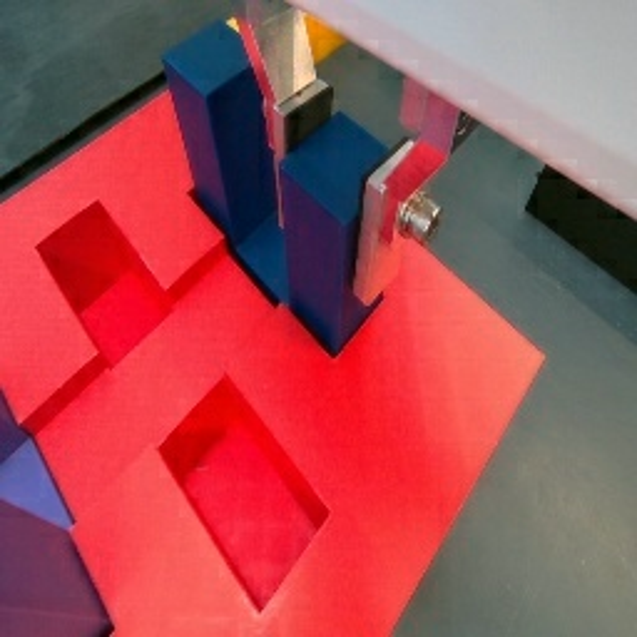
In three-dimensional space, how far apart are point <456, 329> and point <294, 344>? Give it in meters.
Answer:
The distance is about 0.070 m.
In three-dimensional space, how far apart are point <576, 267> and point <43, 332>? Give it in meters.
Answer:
The distance is about 0.300 m.
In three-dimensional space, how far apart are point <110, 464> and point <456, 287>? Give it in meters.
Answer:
The distance is about 0.157 m.
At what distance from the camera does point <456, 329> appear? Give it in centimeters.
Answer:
Looks like 16.8 cm.
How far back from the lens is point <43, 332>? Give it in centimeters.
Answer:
Roughly 16.7 cm.
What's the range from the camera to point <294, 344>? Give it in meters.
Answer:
It's roughly 0.165 m from the lens.
